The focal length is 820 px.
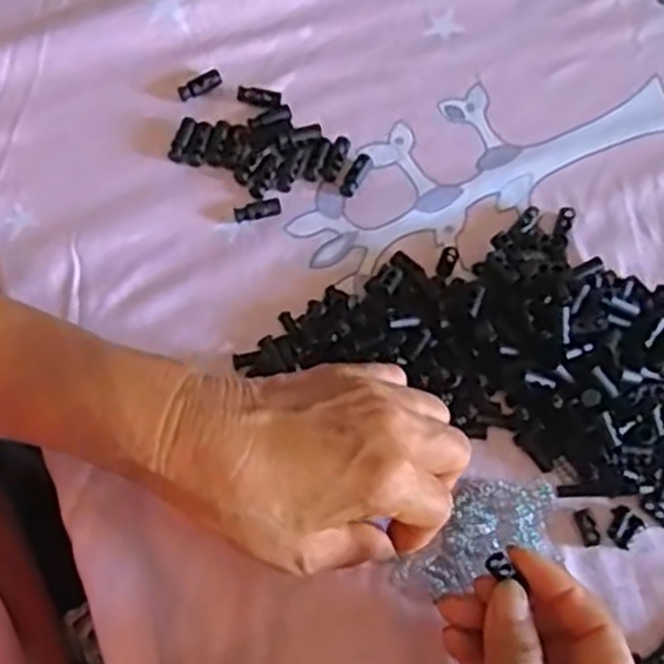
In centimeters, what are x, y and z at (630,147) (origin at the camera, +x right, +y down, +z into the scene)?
(16.5, -10.0, 48.1)

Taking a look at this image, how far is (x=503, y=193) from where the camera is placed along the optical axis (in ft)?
1.523

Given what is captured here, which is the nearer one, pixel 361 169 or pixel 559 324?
pixel 559 324

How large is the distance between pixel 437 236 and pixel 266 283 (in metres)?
0.096

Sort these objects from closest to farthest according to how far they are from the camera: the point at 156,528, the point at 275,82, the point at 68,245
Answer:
the point at 156,528 < the point at 68,245 < the point at 275,82

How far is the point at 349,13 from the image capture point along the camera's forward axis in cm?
50.4

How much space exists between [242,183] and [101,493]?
0.589 feet

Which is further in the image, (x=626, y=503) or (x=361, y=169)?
(x=361, y=169)

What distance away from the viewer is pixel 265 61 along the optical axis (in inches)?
19.04

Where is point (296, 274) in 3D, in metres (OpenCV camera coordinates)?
(-0.019, -0.029, 0.434)

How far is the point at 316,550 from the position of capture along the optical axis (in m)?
0.322

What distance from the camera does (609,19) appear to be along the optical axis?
516mm

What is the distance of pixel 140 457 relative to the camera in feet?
0.982

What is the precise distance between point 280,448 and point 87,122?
0.248 m

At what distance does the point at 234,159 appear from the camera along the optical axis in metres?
0.454

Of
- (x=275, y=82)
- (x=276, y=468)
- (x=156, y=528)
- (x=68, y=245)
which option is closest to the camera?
(x=276, y=468)

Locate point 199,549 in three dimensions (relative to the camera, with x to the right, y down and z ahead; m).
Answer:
(-0.064, 0.104, 0.381)

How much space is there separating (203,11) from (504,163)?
19.1 centimetres

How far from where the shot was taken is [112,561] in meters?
0.373

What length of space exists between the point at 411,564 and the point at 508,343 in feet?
0.386

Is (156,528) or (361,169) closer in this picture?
(156,528)

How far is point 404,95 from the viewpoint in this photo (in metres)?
0.486
